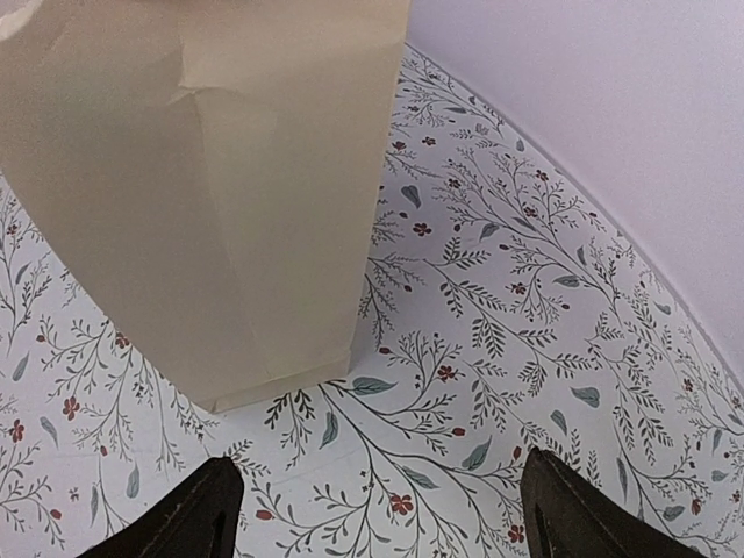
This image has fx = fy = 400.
<question>Does the end effector need a leftward or rightward shift to align with the cream paper bag at (192, 144)?</question>
<answer>left</answer>
<question>How far must I push the gripper forward so the fingertips line up with the cream paper bag at (192, 144), in centimetres?</question>
<answer>3.7</answer>
